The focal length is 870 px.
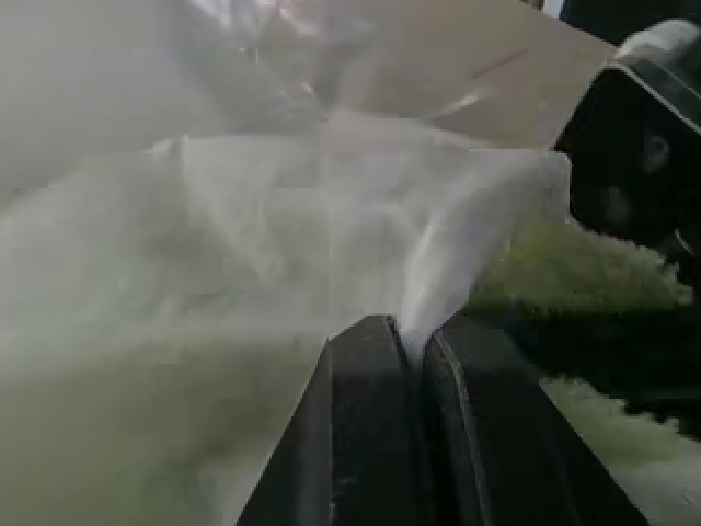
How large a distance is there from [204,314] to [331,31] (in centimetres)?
35.0

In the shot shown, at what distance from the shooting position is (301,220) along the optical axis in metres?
0.124

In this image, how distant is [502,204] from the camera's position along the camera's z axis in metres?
0.115

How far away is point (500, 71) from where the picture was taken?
19.42 inches

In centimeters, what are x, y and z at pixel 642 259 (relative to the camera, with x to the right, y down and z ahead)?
(4.5, 0.0, 13.3)

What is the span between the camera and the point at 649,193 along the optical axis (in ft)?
0.523

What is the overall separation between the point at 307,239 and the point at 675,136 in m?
0.072

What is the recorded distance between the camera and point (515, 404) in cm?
7.3

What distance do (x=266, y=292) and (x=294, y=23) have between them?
33.7cm

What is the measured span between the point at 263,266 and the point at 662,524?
0.062 meters

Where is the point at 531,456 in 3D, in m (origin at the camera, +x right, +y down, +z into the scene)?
(0.014, 0.015, 0.068)

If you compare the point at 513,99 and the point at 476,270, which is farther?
the point at 513,99

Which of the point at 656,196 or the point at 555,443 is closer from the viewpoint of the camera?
the point at 555,443

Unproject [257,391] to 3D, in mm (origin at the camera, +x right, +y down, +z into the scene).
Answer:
(-12, 16, 107)

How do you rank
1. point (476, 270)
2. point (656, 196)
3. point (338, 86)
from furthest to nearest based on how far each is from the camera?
point (338, 86)
point (656, 196)
point (476, 270)

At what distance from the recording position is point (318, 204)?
0.416 feet

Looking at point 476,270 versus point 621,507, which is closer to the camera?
point 621,507

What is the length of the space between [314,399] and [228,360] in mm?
36

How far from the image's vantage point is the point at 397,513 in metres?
0.063

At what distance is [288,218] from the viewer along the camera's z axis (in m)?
0.125

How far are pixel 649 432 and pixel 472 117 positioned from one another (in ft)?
1.161

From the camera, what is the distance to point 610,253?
4.93 inches

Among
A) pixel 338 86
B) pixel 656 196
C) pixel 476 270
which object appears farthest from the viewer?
pixel 338 86
